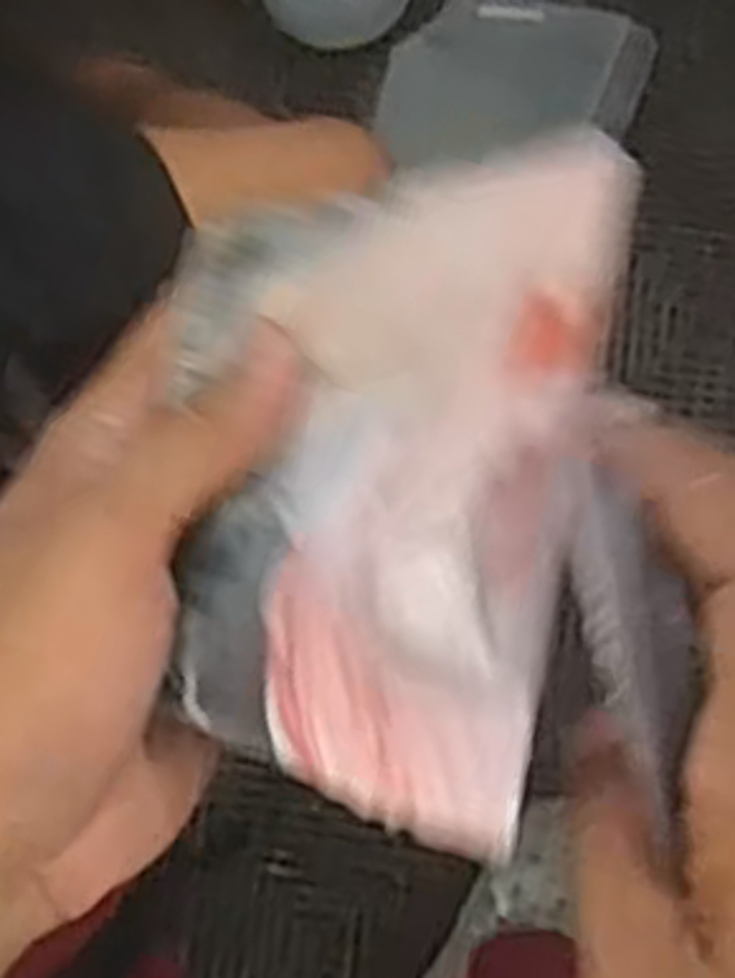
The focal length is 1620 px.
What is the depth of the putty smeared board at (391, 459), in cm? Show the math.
Endpoints: (585, 130), (442, 852)
True size ≈ 15.8 cm
Apparent size = √((585 − 442)² + (852 − 130)²) = 736 px
Distance = focal length × true size / apparent size = 1620 × 15.8 / 736 = 34.8 cm
